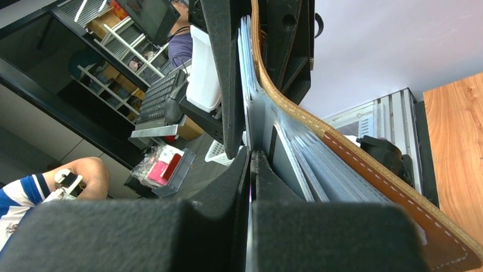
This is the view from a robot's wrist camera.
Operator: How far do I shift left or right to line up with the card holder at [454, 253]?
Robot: Right 0.064 meters.
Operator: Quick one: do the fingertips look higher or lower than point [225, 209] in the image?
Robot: Higher.
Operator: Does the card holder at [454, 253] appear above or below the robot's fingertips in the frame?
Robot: Below.
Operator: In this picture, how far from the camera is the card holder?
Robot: About 0.082 meters.
